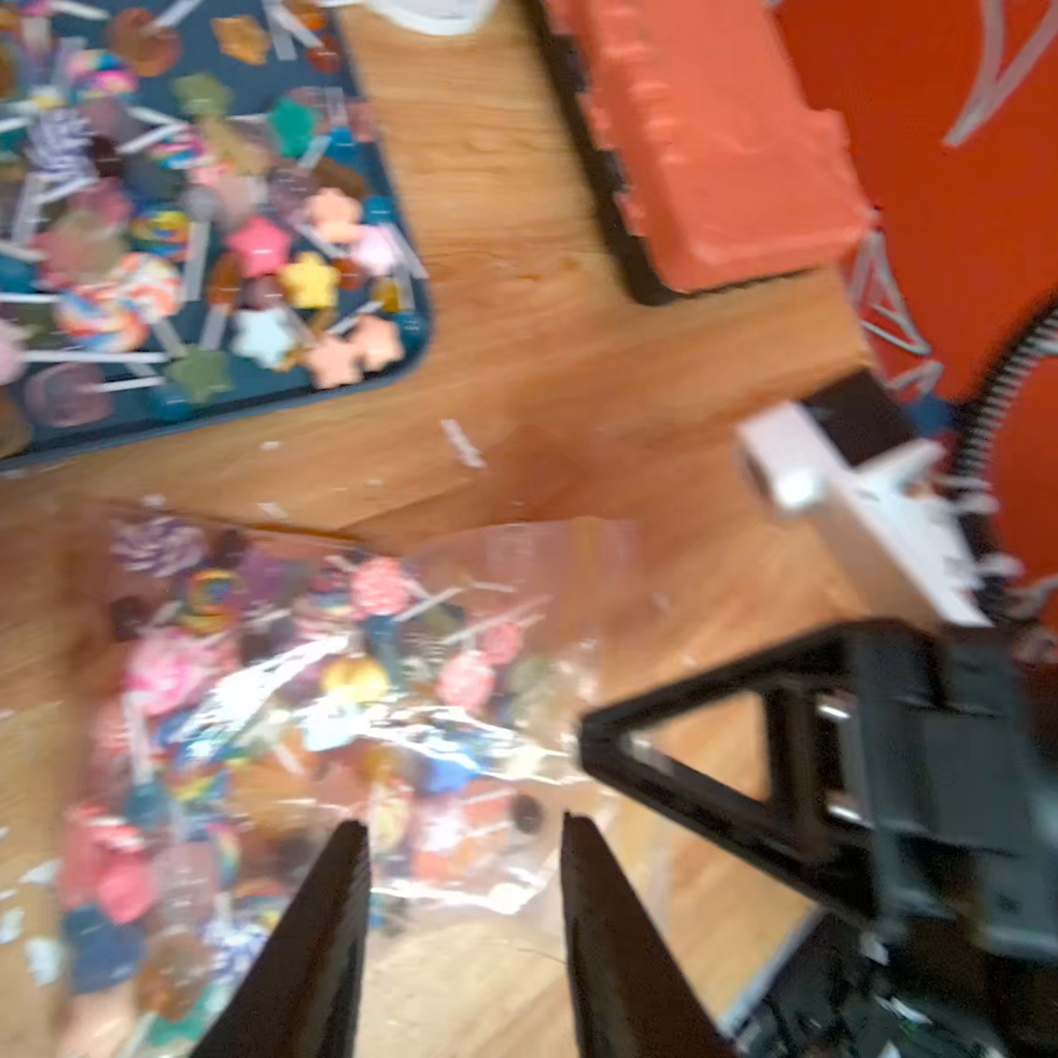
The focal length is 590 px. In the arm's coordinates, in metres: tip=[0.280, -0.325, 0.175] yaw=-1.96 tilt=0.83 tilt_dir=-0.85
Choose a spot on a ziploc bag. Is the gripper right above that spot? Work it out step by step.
Ziploc bag: pixel (316, 681)
Going straight down, the gripper lands at: (293, 754)
Offset right in the picture ≈ 0.007 m
Offset up in the picture ≈ 0.023 m
Picture right, in the arm's axes = (cos(yaw), sin(yaw)) = (cos(-1.96), sin(-1.96)) = (-0.379, -0.925)
Picture up, in the arm's axes = (-sin(yaw), cos(yaw)) = (0.925, -0.379)
Move = offset right × picture right + offset up × picture up = 0.007 × (-0.379, -0.925) + 0.023 × (0.925, -0.379) = (0.019, -0.015) m
Target = tip + move = (0.280, -0.325) + (0.019, -0.015) = (0.299, -0.340) m
Length of the move = √(0.019² + (-0.015)²) = 0.024 m
Lined up (within 0.02 m)? 0.024 ≥ 0.02, so no
